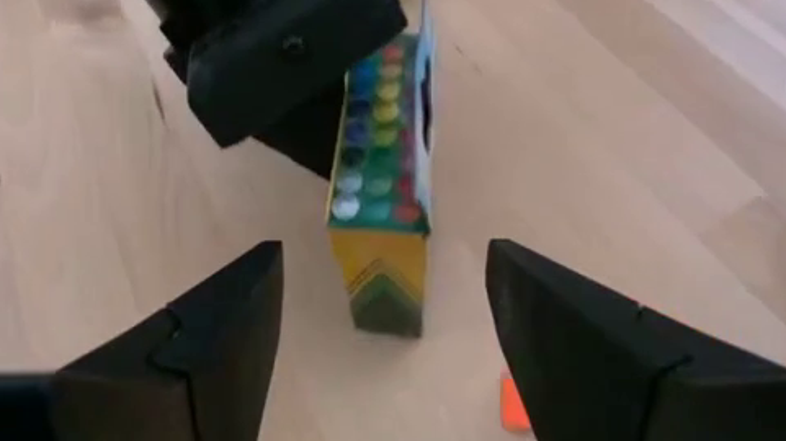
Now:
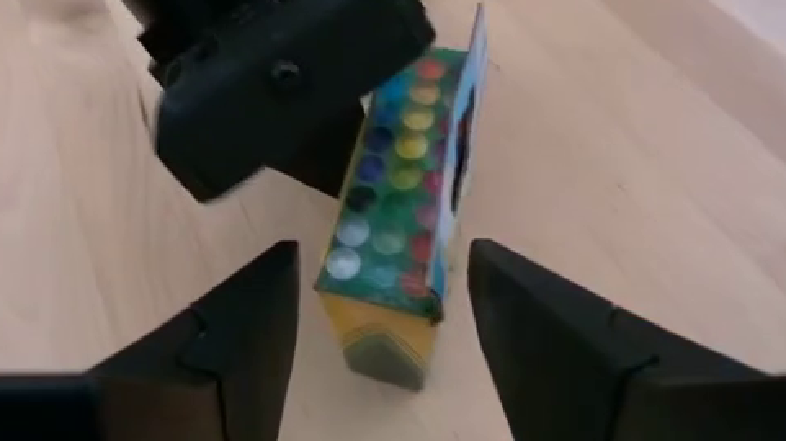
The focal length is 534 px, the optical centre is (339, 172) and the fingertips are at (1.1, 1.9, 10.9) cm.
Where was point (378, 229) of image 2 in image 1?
[369, 177]
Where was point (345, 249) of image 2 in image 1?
[345, 194]
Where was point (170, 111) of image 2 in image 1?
[203, 72]
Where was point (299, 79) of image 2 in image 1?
[303, 49]
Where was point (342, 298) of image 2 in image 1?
[347, 230]
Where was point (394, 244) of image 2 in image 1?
[384, 186]
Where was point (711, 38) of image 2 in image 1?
[664, 46]
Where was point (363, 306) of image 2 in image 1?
[365, 235]
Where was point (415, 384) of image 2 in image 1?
[414, 332]
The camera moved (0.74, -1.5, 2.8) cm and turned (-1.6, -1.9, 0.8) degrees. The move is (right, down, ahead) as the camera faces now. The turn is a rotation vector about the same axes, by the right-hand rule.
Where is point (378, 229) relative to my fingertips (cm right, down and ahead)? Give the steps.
In image 1: (369, 177)
Lens distortion: small
Corrected for the turn = (369, 177) rotated by (1.6, 1.9, -0.8) degrees = (387, 162)
Disparity in y = 162 - 229 = -67 px
Pixels from centre = 162 - 172 = -10 px
Depth = (focal length * move down - pixels from centre * move ahead) / disparity = (534 * (-1.5) - (-10) * 2.8) / (-67) = (-801 - (-28)) / (-67) = -773 / (-67) = 11.5 cm
Right of the camera = (x - centre x) * depth / focal length = (378 - 339) * 11.5 / 534 = 0.8 cm
Down from the camera = (y - centre y) * depth / focal length = (229 - 172) * 11.5 / 534 = 1.2 cm
Offset = (right, down, depth) - fingertips = (0.8, 1.2, 11.5) - (1.1, 1.9, 10.9) = (-0.3, -0.7, 0.6) cm
Between the fingers? maybe
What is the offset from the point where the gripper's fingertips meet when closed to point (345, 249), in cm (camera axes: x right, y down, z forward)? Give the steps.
In image 1: (345, 194)
Lens distortion: small
Corrected for the turn = (345, 194) rotated by (1.6, 1.9, -0.8) degrees = (363, 179)
Disparity in y = 179 - 249 = -70 px
Pixels from centre = 179 - 172 = 7 px
Depth = (focal length * move down - pixels from centre * move ahead) / disparity = (534 * (-1.5) - 7 * 2.8) / (-70) = (-801 - 19.6) / (-70) = -820.6 / (-70) = 11.7 cm
Right of the camera = (x - centre x) * depth / focal length = (345 - 339) * 11.7 / 534 = 0.1 cm
Down from the camera = (y - centre y) * depth / focal length = (249 - 172) * 11.7 / 534 = 1.7 cm
Offset = (right, down, depth) - fingertips = (0.1, 1.7, 11.7) - (1.1, 1.9, 10.9) = (-1.0, -0.2, 0.8) cm
Between the fingers? maybe
